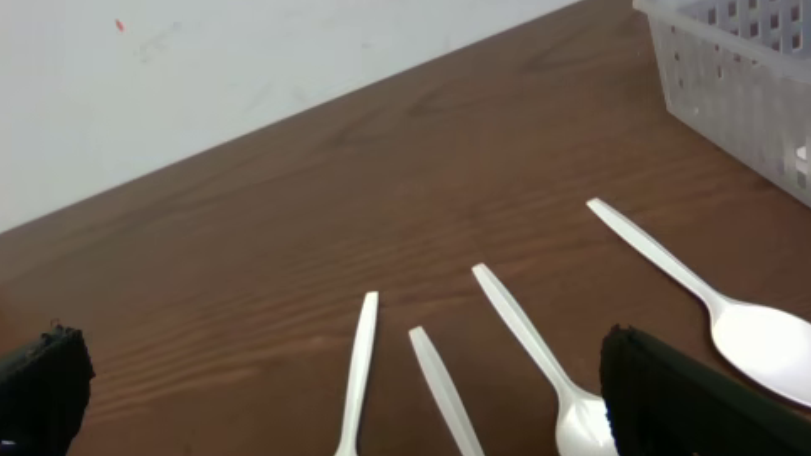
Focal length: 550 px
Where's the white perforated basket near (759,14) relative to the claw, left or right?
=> right
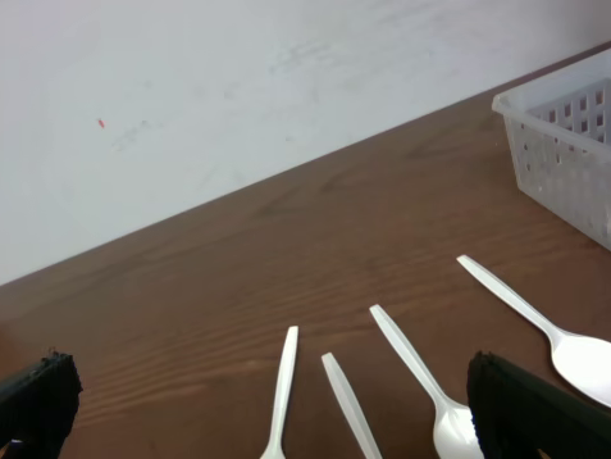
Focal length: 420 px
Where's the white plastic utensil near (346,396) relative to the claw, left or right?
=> right
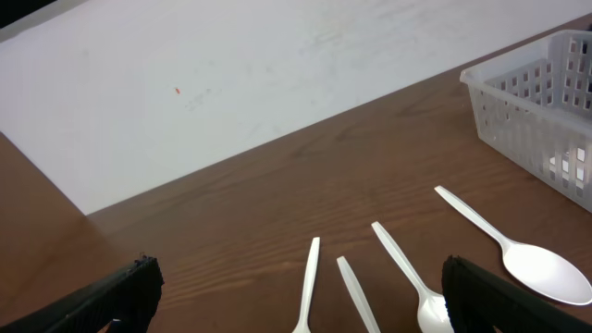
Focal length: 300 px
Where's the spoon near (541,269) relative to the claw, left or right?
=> right
